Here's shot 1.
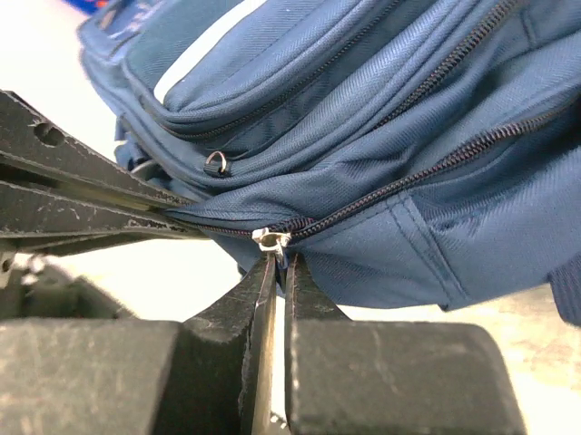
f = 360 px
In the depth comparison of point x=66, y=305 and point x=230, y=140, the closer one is point x=230, y=140.
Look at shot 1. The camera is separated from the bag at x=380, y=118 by 121 millimetres.
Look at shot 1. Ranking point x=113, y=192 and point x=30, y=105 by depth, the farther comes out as point x=113, y=192.
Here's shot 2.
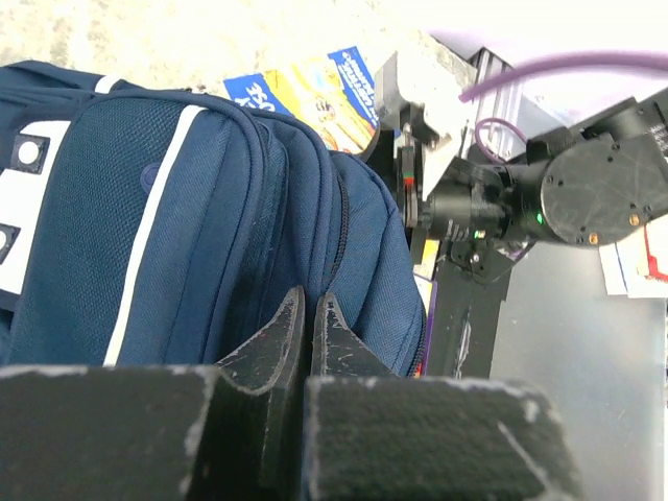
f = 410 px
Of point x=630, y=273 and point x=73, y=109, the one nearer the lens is point x=73, y=109.
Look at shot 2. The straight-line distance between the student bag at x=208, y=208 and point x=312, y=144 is 47 millimetres.
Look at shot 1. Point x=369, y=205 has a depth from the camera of 122 millimetres.
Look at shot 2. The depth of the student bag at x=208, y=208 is 157 millimetres.
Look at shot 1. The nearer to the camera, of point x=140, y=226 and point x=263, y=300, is point x=263, y=300.
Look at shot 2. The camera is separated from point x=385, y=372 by 77 millimetres.
